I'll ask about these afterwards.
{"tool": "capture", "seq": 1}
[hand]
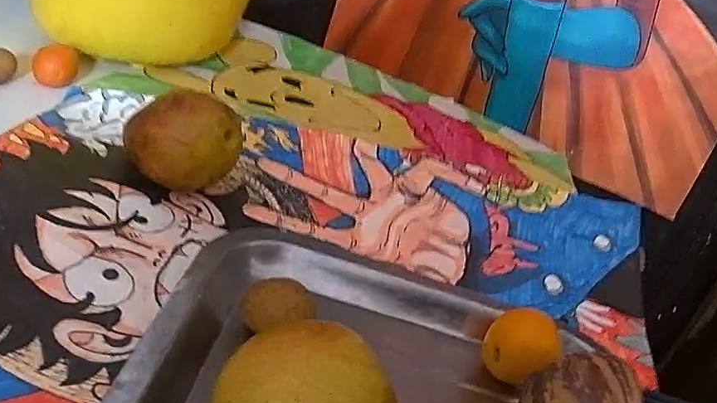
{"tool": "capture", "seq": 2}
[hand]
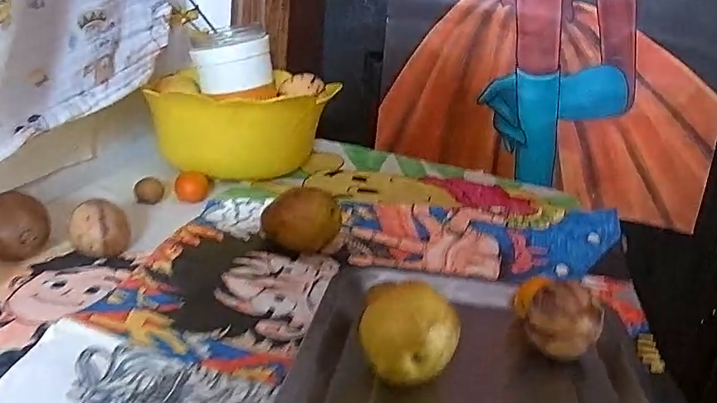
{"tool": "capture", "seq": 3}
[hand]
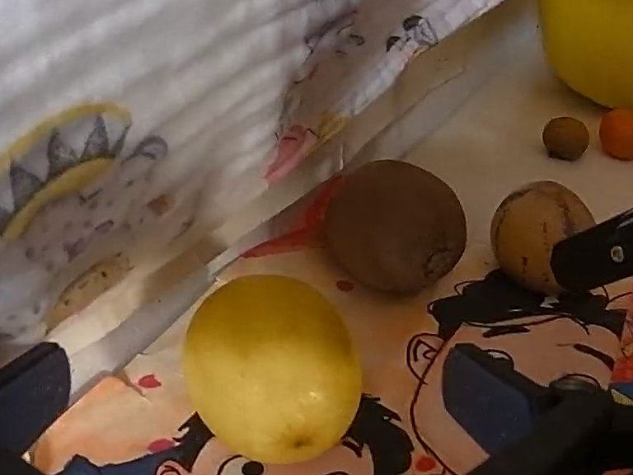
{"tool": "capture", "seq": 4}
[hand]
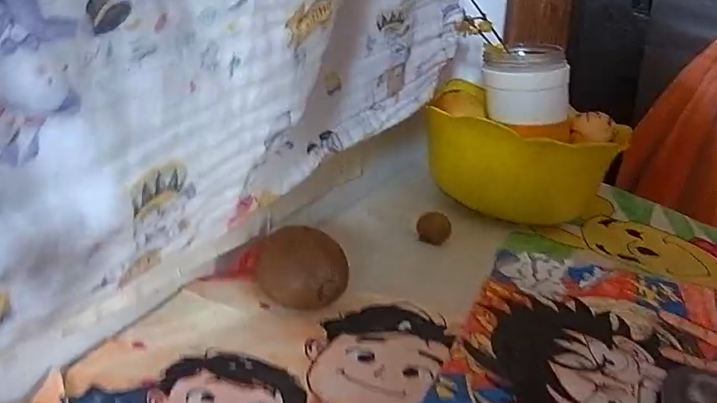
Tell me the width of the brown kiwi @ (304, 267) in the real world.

About 5.9 cm

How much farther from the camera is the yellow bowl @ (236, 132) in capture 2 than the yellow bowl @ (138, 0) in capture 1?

20.3 cm

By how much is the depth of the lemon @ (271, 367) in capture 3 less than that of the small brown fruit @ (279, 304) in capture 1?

6.8 cm

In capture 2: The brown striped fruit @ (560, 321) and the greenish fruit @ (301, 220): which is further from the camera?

The greenish fruit

